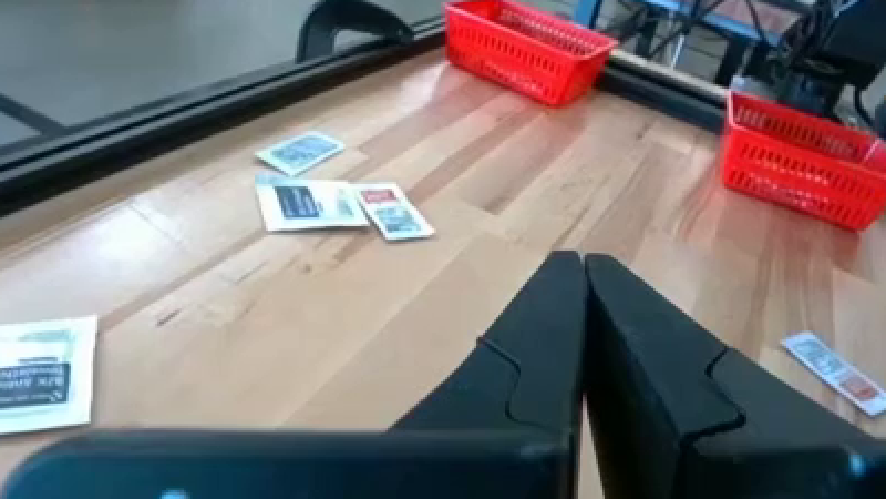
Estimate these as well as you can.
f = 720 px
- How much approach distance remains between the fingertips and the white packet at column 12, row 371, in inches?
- Around 4.9 in to go.
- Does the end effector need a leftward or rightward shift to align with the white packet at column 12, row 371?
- Pretty sure it's left.
